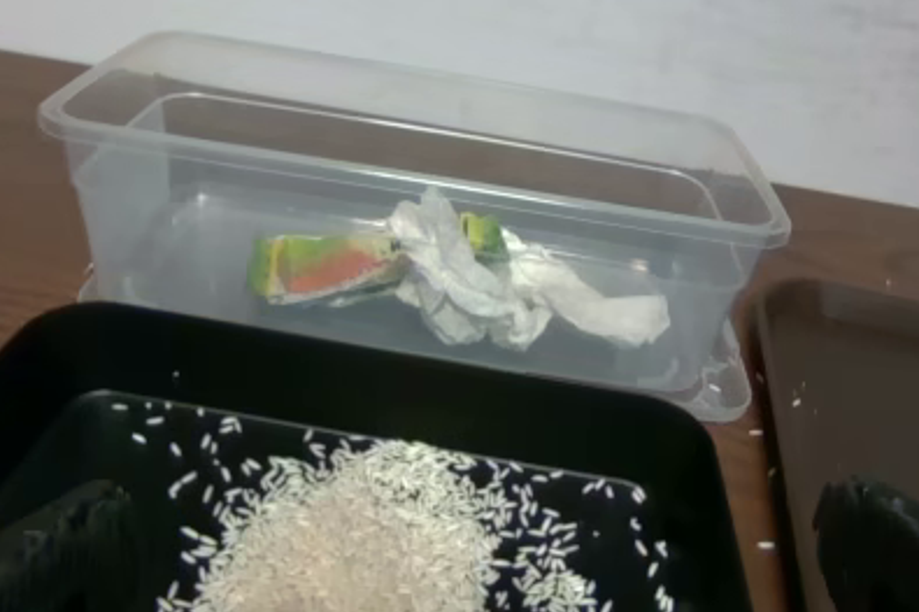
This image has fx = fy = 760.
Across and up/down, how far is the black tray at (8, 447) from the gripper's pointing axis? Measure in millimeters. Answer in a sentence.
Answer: The gripper should go 174 mm left and 117 mm down.
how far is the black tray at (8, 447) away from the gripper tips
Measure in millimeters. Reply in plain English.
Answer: Distance from the fingertips to the black tray at (8, 447): 256 mm.
